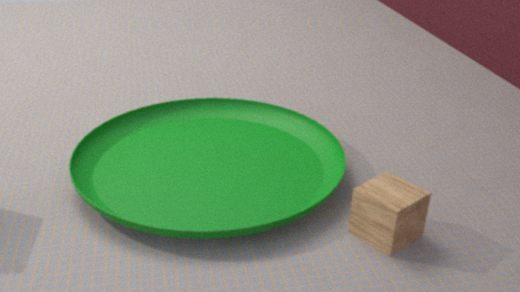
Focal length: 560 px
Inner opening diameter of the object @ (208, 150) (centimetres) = 27.3
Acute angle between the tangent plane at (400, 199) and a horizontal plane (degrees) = 0
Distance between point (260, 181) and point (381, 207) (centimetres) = 14.1
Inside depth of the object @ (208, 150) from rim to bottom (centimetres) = 1.8
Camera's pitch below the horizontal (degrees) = 28
